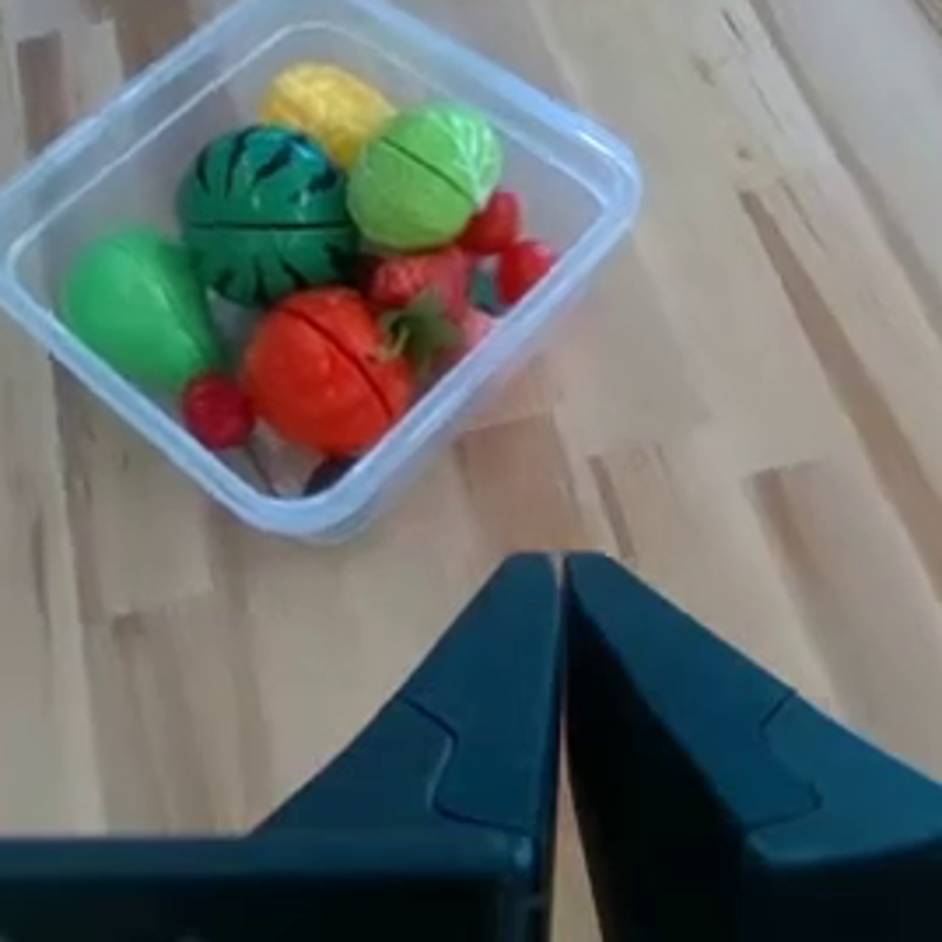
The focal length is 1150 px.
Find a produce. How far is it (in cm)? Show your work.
Pixel: (316, 264)
Opposite edges: (179, 241), (346, 188)
Size in the image = sqrt((346 - 179)**2 + (241 - 188)**2) = 175 px
Real size ~ 5.7 cm
Depth = focal length * real size / size in the image = 1150 * 5.7 / 175 = 37.5 cm
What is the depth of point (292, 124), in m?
0.39
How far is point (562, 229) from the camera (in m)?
0.42
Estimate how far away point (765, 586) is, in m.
0.37
